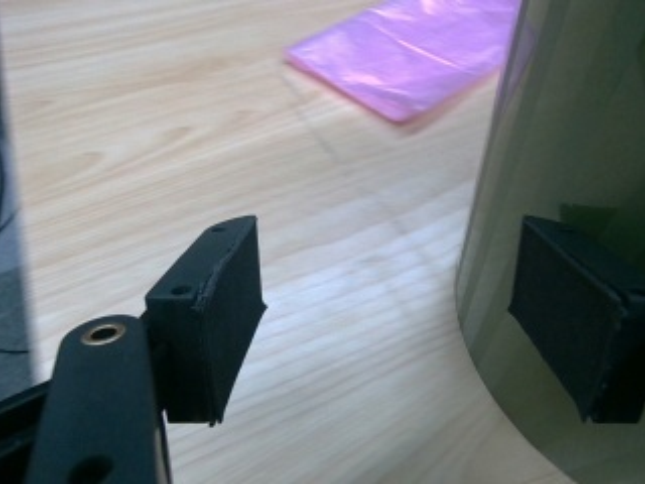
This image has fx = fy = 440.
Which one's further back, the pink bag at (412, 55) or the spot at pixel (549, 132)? the pink bag at (412, 55)
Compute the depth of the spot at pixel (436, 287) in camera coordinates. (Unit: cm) ~18.8cm
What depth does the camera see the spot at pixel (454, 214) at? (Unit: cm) ~21.4cm
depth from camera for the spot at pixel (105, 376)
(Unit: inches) ~2.4in
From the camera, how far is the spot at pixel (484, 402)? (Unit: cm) ~15.6cm
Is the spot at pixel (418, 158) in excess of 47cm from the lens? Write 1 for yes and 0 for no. 0
